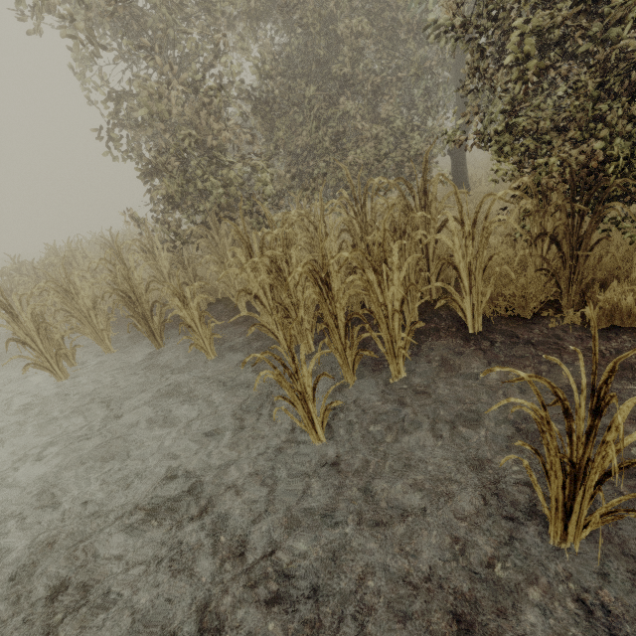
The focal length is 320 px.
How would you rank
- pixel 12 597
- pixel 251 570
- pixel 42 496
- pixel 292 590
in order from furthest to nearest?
pixel 42 496 > pixel 12 597 > pixel 251 570 > pixel 292 590

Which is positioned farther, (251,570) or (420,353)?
(420,353)

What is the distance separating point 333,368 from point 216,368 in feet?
5.84

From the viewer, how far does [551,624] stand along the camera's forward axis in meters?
1.51

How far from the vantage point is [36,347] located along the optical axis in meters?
5.12

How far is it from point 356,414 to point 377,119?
7995 millimetres

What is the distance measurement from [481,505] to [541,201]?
133 inches

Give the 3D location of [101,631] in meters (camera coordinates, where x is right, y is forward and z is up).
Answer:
(-1.33, 1.96, -1.93)

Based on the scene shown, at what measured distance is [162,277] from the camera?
20.6 ft

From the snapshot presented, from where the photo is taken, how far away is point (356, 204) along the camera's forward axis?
4.55 metres

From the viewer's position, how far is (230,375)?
14.0ft

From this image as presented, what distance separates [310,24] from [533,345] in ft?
23.7

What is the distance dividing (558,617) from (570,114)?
401 centimetres

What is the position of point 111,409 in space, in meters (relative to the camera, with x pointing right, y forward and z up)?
(-2.74, 4.23, -1.22)

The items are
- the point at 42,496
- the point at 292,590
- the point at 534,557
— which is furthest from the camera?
the point at 42,496

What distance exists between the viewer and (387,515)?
2.14m

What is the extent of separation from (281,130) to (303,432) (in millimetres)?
6795

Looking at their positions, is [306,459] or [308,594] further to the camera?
[306,459]

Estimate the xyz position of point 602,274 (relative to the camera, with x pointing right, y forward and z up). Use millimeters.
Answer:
(3459, 3863, 525)

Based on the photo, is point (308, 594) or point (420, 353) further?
point (420, 353)

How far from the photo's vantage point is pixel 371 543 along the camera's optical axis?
201 centimetres

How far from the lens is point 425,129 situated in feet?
27.1

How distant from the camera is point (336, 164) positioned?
7.67m
